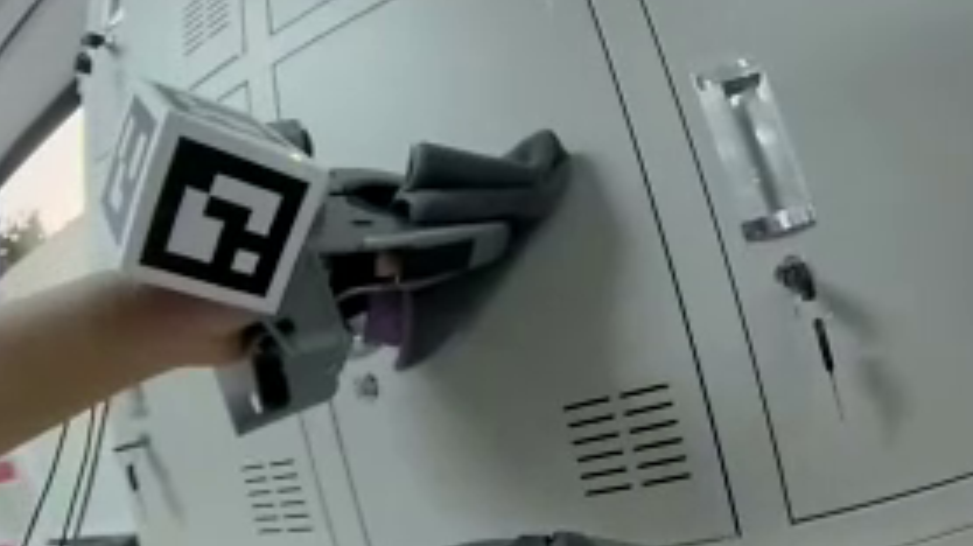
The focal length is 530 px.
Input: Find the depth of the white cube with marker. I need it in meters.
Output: 0.170 m
